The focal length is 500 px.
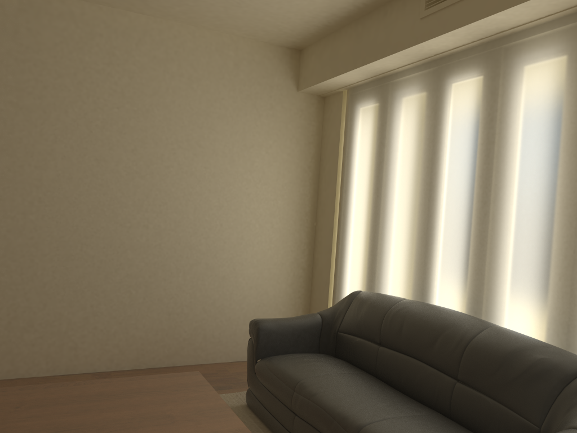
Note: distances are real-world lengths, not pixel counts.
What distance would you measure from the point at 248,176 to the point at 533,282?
2.68 meters

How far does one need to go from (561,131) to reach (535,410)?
142 cm

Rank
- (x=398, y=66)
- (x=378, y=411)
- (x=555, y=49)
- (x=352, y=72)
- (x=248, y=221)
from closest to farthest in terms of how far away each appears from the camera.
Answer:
(x=378, y=411), (x=555, y=49), (x=398, y=66), (x=352, y=72), (x=248, y=221)

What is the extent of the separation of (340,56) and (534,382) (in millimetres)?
2906

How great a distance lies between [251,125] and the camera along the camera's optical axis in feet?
15.3

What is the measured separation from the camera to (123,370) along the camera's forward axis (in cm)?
424

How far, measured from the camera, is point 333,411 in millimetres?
2591

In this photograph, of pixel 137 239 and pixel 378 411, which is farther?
pixel 137 239

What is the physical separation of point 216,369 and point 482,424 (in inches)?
101

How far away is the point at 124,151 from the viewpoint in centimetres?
417

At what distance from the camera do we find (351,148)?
4.45 metres

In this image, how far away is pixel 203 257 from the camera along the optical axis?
451cm

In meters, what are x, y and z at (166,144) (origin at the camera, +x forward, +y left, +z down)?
(4.32, 1.05, -0.63)

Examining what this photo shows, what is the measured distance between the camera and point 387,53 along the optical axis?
358 centimetres

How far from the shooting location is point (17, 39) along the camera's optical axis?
12.4 feet

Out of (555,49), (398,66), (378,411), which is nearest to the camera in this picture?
(378,411)

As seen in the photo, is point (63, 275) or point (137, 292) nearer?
point (63, 275)

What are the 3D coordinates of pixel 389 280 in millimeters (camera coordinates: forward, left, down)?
(3866, -782, 495)

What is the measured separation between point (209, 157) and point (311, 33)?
55.3 inches

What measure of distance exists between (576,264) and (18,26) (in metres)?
4.09

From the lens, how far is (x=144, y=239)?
14.0ft

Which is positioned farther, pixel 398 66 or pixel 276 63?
pixel 276 63

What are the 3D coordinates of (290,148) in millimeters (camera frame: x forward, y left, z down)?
(4842, -19, -658)
